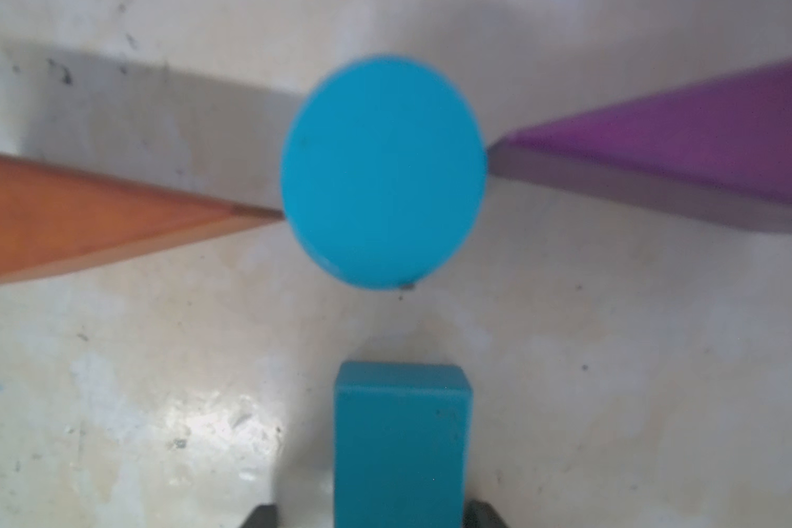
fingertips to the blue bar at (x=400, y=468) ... 3 centimetres
